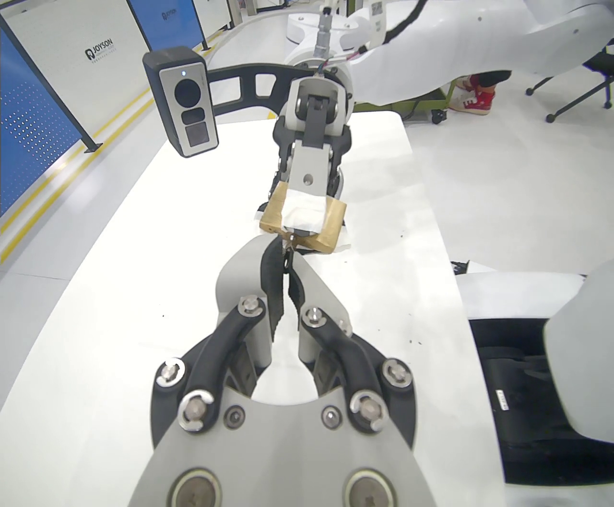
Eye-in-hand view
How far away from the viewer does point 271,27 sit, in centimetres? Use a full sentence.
Relative to the camera, point 271,27 sits at a depth of 367.3 cm.
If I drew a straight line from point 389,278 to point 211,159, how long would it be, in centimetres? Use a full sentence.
The distance from point 389,278 to point 211,159 is 45.1 cm.
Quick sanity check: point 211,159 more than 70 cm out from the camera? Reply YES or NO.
NO
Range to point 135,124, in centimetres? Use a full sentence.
Point 135,124 has a depth from the camera of 215.2 cm.
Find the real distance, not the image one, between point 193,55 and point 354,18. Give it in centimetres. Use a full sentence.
Measured point to point, point 193,55 and point 354,18 are 19.3 cm apart.
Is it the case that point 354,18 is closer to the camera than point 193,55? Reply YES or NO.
NO
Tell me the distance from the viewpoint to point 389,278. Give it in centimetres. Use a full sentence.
Point 389,278 has a depth from the camera of 30.2 cm.
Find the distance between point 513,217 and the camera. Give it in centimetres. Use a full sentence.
Point 513,217 has a depth from the camera of 108.2 cm.
